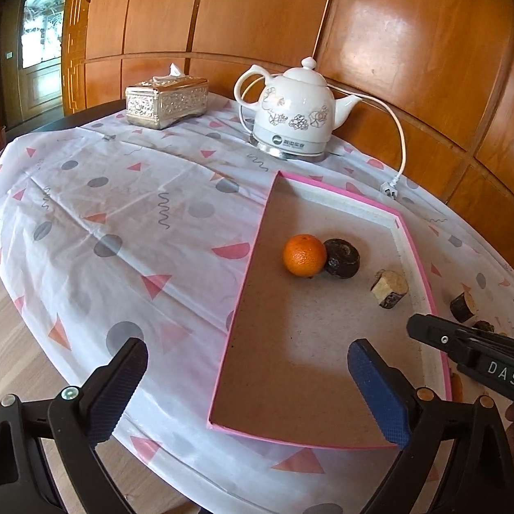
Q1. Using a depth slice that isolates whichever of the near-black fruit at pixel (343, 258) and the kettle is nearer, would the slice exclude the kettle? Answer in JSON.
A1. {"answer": "yes"}

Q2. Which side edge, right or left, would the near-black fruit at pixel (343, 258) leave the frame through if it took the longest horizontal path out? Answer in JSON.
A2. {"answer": "left"}

